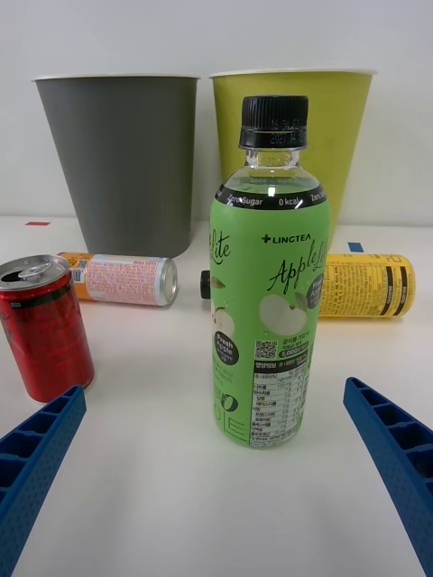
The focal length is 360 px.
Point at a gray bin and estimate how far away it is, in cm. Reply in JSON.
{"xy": [121, 158], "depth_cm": 40.4}
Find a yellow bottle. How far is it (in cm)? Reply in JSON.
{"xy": [361, 284], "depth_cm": 33.1}
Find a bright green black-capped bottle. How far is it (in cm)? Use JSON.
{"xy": [262, 306], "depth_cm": 17.6}
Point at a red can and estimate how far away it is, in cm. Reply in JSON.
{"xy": [41, 327], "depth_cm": 23.6}
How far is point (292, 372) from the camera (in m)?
0.202
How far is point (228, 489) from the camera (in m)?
0.213
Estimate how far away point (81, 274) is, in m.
0.378
